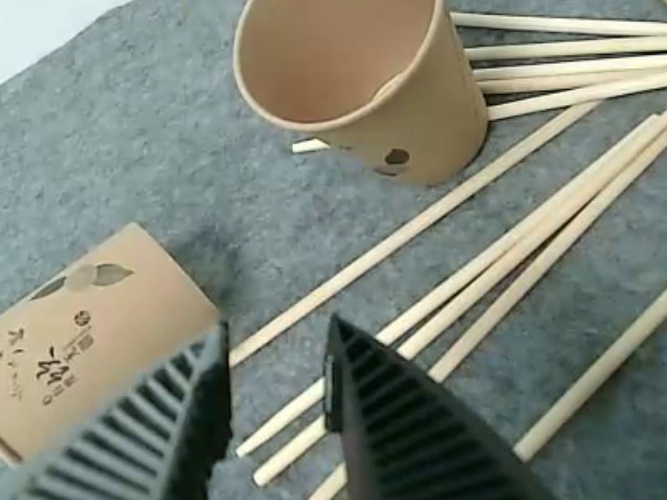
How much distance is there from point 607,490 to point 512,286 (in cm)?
6.4

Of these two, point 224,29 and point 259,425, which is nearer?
point 259,425

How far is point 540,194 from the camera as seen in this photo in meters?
0.27

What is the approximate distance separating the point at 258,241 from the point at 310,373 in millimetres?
58

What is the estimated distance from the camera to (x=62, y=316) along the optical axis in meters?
0.25

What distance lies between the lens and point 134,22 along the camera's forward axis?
1.242 ft

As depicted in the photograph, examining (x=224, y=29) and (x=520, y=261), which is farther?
(x=224, y=29)

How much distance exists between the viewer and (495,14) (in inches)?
12.08

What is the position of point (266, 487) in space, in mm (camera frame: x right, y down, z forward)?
(-22, 75, 248)

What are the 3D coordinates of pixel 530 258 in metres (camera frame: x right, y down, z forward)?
(0.065, 0.003, 0.258)

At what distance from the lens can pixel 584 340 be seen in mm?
239

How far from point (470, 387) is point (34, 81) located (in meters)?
0.28

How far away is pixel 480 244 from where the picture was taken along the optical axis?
10.32 inches

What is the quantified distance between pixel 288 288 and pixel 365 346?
158 millimetres

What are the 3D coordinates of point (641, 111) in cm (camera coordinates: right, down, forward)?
(10.7, -4.9, 27.0)

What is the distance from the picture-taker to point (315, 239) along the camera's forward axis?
0.931 ft

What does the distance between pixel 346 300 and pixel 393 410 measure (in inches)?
6.47

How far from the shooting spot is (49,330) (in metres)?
0.25

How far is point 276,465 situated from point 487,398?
2.72 inches

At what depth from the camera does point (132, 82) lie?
357mm
